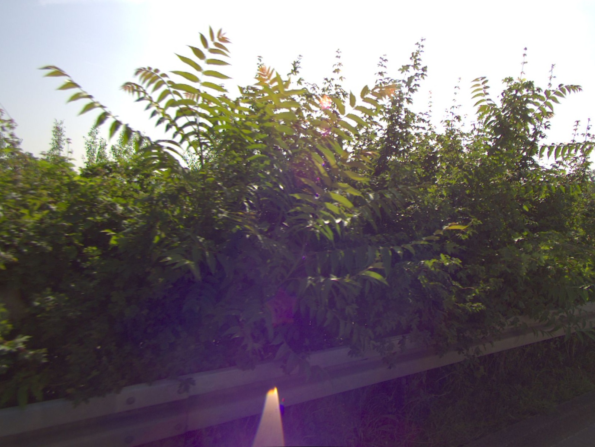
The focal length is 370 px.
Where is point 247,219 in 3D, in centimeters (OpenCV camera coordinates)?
(-29, -2, 212)

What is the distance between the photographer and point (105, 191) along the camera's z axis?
7.61ft

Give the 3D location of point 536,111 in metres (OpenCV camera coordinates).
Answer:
(1.92, -0.86, 2.88)

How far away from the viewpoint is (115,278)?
5.94 feet

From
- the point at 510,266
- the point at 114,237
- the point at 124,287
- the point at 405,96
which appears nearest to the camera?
the point at 124,287

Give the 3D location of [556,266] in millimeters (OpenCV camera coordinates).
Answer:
(1914, 305, 2633)

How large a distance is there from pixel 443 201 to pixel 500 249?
55 cm

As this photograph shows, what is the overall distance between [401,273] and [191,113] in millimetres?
1360

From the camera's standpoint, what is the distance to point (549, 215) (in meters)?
3.60

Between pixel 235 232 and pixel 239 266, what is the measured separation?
17 cm

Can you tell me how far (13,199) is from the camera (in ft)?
5.52

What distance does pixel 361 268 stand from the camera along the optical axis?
1.60 m

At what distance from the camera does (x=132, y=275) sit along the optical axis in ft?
5.84

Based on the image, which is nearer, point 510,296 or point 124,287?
point 124,287

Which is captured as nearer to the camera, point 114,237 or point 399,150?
point 114,237

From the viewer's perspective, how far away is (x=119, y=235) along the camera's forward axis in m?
2.03

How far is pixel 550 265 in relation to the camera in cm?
257

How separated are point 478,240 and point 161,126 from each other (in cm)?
235

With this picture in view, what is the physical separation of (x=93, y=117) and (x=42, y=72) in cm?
29

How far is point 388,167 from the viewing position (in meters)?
2.08

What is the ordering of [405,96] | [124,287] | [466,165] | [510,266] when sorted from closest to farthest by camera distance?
[124,287] < [510,266] < [405,96] < [466,165]

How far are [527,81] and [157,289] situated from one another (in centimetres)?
268

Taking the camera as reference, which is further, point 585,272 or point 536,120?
point 536,120
